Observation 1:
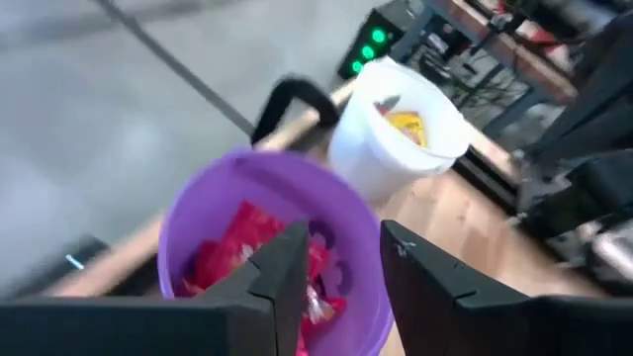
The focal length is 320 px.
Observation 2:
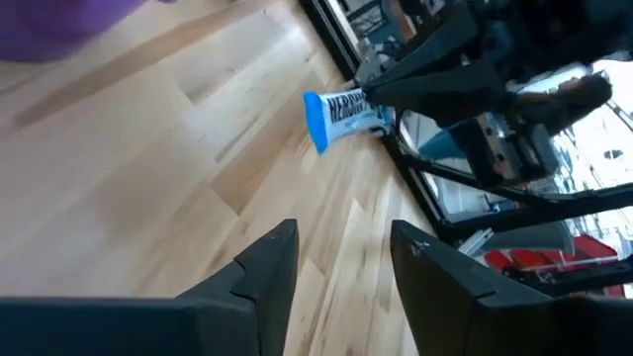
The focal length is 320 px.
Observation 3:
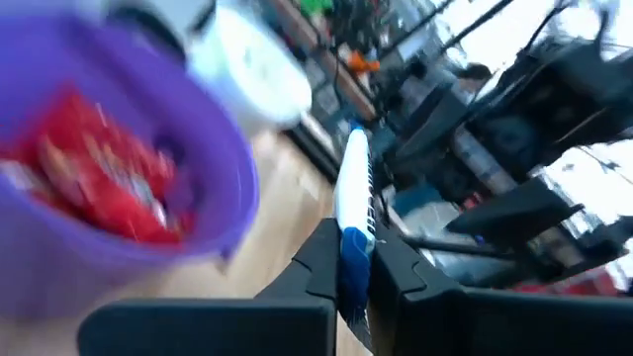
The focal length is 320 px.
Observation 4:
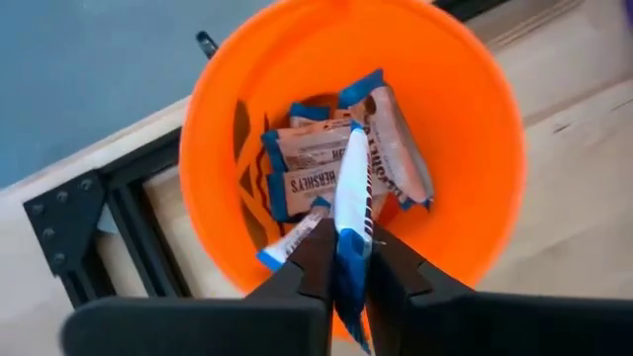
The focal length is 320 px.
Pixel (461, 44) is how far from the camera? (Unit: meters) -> 0.136
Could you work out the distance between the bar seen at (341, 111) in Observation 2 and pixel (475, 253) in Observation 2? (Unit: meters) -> 0.640
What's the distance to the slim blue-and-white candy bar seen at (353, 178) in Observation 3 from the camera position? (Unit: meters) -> 0.100
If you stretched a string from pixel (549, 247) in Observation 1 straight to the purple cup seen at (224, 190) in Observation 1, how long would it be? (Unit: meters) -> 0.536
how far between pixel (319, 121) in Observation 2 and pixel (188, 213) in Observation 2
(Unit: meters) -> 0.129
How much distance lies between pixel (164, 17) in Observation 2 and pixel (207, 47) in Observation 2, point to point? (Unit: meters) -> 0.043
